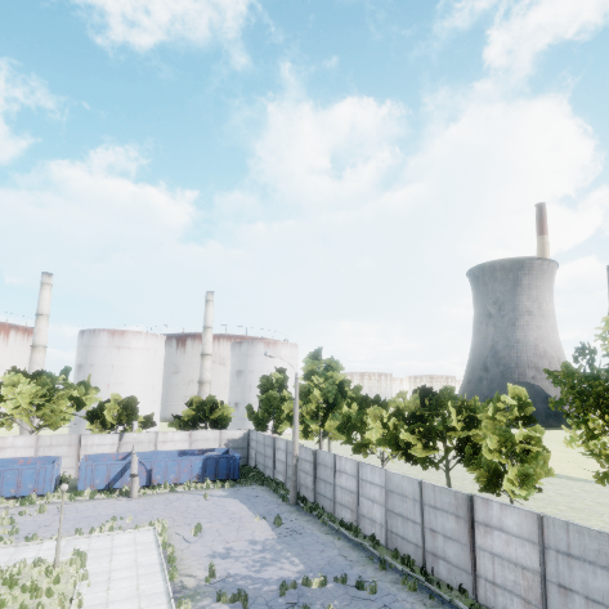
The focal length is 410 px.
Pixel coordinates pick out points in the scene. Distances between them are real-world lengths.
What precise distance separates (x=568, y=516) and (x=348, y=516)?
14.0 metres

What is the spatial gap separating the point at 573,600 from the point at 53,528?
25078mm

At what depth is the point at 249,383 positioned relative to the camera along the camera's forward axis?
75.4 m

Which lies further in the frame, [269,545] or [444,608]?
[269,545]

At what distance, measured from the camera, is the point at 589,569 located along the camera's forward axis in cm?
1019

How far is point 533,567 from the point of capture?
11.7 m

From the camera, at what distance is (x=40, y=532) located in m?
22.5

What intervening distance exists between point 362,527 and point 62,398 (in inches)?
1242

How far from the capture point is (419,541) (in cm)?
1673

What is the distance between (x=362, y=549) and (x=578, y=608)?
10.4 metres

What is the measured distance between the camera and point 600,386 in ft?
34.4

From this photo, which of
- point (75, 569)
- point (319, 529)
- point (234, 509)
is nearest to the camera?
point (75, 569)

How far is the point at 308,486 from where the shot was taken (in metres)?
27.9

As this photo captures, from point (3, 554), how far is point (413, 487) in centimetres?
1902

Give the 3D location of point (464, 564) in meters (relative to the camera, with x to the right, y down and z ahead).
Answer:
(6.03, 9.86, 14.25)

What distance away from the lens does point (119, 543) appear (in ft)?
67.0

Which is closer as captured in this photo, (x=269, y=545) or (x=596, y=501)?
(x=269, y=545)

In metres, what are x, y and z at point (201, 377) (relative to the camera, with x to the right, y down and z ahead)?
(-17.28, 13.06, 71.87)

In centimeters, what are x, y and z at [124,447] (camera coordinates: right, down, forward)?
(-1632, 1338, 3868)

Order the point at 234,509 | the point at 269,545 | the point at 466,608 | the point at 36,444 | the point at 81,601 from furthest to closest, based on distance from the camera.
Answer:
1. the point at 36,444
2. the point at 234,509
3. the point at 269,545
4. the point at 81,601
5. the point at 466,608

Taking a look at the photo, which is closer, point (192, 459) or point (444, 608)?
point (444, 608)

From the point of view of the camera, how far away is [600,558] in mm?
9967

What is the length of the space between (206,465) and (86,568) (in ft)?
55.1
